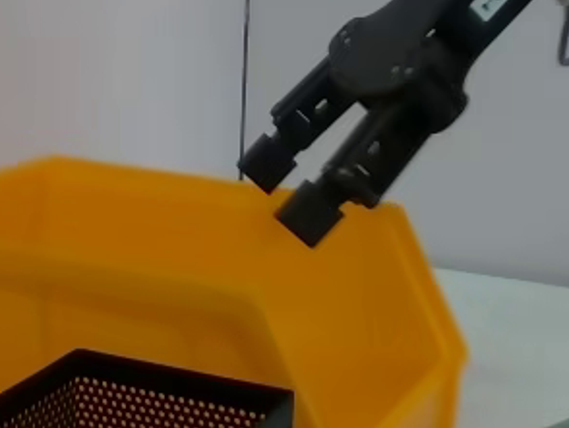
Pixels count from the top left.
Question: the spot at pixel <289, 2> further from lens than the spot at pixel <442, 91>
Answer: Yes

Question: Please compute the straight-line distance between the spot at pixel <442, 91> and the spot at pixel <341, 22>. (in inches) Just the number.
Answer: 16.4

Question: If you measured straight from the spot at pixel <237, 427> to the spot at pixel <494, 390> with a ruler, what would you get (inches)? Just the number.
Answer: 12.4

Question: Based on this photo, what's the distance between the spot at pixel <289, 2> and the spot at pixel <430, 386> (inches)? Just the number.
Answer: 17.6

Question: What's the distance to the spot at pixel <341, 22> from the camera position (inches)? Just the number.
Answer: 32.9

